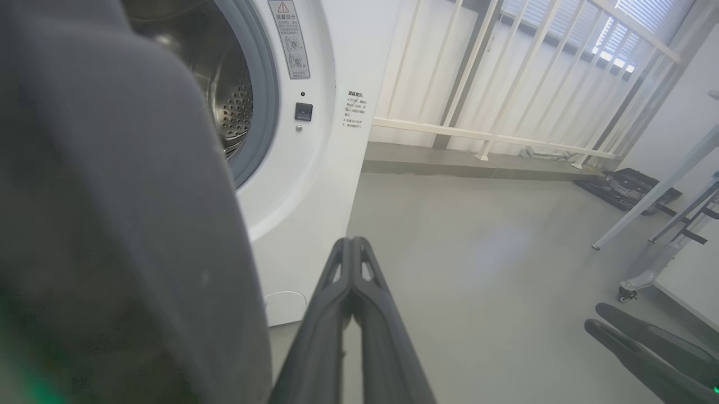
How far is the surface at (488, 233) from where the picture was taken?

108.6 centimeters

How far into the scene is the surface at (538, 269), counting from the camera?

95.5 centimeters

Need depth of the surface at (272, 82) from the camera.

32.1 centimeters

Could you estimate how far the surface at (585, 86) is from the camera?

150.9 centimeters

I'd like to know the distance between the surface at (272, 82) and the surface at (650, 93).

249.7 centimeters

